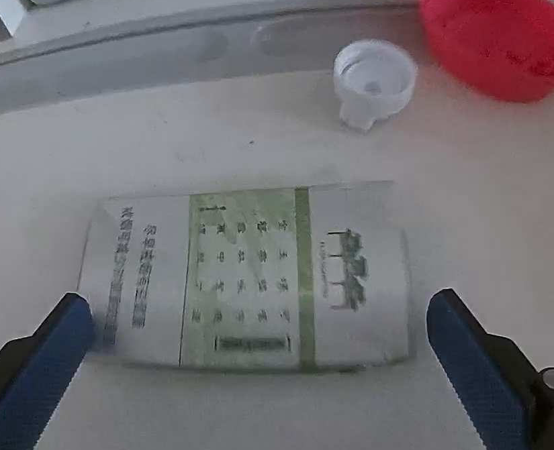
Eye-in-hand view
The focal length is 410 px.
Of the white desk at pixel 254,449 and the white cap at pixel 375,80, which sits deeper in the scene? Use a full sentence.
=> For the white desk at pixel 254,449 versus the white cap at pixel 375,80, the deeper object is the white cap.
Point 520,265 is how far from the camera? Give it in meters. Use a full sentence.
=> Point 520,265 has a depth from the camera of 0.130 meters.
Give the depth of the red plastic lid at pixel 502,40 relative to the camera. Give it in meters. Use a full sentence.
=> In this image, the depth of the red plastic lid at pixel 502,40 is roughly 0.169 meters.
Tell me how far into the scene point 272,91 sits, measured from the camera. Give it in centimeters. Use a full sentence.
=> Point 272,91 has a depth from the camera of 16.8 centimeters.
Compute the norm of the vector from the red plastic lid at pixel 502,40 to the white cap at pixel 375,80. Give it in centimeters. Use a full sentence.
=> distance from the red plastic lid at pixel 502,40 to the white cap at pixel 375,80 is roughly 7.9 centimeters
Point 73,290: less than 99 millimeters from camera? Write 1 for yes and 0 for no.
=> 0
